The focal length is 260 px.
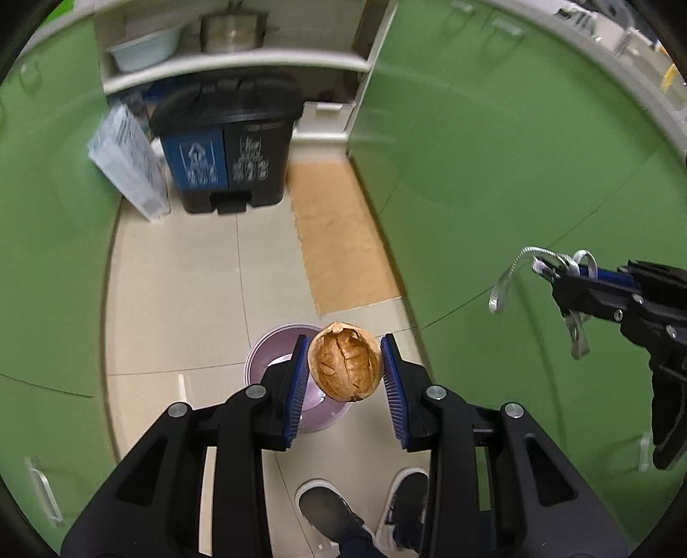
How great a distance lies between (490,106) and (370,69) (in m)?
0.561

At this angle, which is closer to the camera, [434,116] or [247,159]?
[434,116]

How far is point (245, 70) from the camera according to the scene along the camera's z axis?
2.025 feet

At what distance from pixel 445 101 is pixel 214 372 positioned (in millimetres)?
850

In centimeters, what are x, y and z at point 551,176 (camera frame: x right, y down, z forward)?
(31.2, -15.1, 28.1)

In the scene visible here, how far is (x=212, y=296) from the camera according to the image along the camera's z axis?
672 millimetres

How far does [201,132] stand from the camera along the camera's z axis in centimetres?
49.7

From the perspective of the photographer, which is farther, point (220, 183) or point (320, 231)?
point (320, 231)

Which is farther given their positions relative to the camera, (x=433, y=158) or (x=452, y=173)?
(x=433, y=158)

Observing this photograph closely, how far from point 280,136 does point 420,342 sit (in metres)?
0.698

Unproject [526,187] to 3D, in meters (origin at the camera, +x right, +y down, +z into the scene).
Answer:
(0.296, -0.146, 0.333)

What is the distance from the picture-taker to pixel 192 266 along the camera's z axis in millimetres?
694

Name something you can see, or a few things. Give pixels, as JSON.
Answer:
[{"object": "small pink bin", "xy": [262, 356]}]

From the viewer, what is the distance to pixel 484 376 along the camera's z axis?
1.574 feet

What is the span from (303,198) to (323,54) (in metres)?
0.548

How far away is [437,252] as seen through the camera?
0.601 metres

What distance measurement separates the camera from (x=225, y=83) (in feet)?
1.824

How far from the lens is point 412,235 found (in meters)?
0.687
